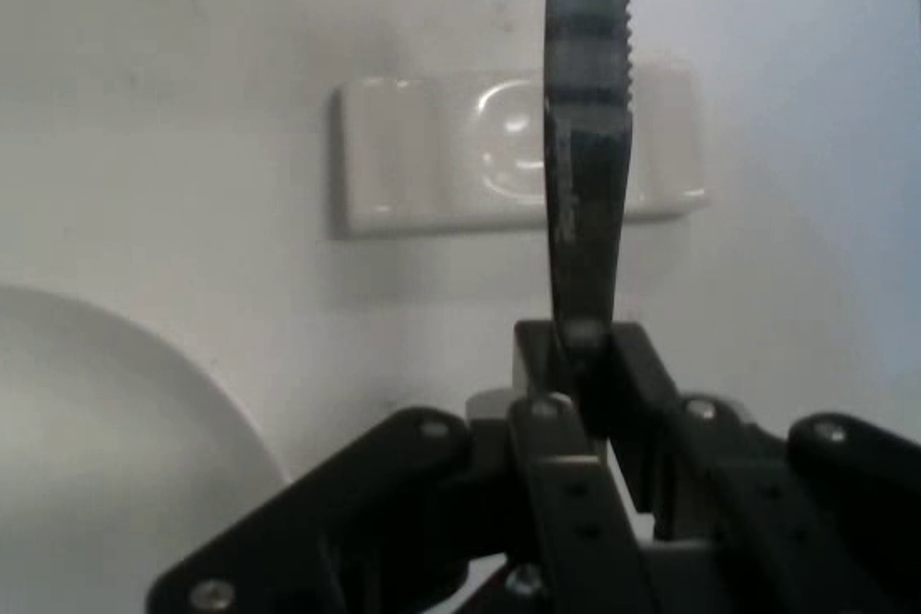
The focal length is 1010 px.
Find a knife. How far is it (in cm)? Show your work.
Pixel: (588, 22)
Edges: (544, 78), (629, 78)
Size in the image = 629 - 544 = 85 px
Real size ≈ 1.4 cm
Depth = focal length × real size / size in the image = 1010 × 1.4 / 85 = 16.6 cm
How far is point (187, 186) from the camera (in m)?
0.275
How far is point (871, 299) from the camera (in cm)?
29.4
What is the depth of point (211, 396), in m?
0.258
